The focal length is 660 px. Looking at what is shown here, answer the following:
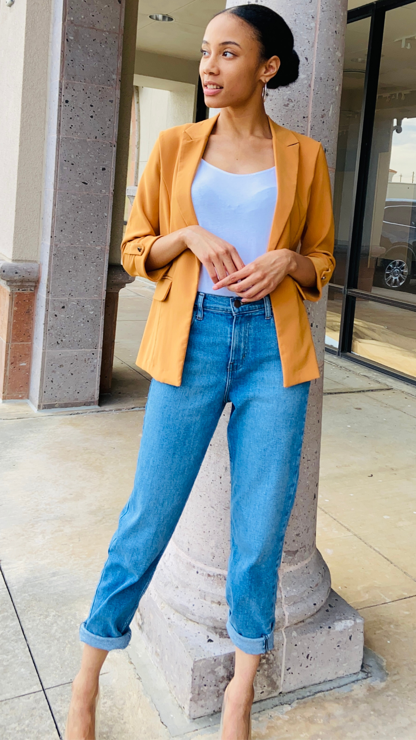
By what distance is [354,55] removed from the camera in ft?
23.4

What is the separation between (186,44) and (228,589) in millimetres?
9215

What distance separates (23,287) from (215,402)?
3.37 meters

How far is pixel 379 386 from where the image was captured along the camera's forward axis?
20.5 ft

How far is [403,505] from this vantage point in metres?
3.73

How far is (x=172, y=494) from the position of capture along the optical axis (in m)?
1.77

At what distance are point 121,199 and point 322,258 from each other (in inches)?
138

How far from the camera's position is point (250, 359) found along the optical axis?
5.52ft

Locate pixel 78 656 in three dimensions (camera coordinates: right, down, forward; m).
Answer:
(-0.45, 1.00, 2.33)

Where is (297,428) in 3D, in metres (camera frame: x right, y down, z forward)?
(0.24, 0.16, 1.76)

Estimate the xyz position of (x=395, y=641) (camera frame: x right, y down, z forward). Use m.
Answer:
(0.71, 1.03, 2.52)

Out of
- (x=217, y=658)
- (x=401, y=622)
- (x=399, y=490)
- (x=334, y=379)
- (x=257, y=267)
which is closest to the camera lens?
(x=257, y=267)

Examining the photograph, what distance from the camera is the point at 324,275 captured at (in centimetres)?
183

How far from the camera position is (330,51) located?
208cm

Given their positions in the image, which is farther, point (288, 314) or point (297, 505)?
point (297, 505)

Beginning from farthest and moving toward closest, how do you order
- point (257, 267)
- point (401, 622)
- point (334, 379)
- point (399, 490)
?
1. point (334, 379)
2. point (399, 490)
3. point (401, 622)
4. point (257, 267)

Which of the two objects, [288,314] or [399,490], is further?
[399,490]

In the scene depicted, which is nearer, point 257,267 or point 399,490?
point 257,267

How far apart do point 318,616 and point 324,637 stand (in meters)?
0.08

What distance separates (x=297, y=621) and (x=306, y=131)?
159cm

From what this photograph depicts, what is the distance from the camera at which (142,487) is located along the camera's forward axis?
177cm

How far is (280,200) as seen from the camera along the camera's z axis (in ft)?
5.44

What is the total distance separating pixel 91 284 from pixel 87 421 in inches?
38.5
